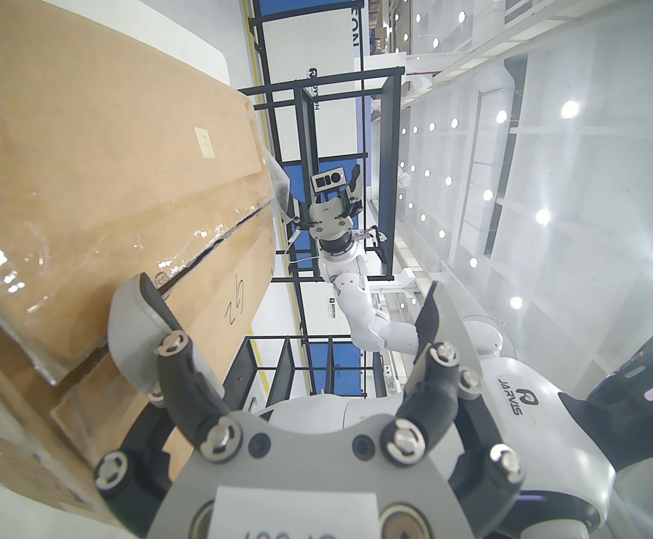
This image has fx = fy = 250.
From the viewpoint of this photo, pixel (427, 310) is 106 millimetres away.
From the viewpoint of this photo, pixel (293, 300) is 3627 millimetres away.
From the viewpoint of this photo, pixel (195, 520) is 49 millimetres away.
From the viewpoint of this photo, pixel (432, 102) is 4849 millimetres away.
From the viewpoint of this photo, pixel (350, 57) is 2397 millimetres away.
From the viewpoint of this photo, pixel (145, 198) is 121 millimetres away.
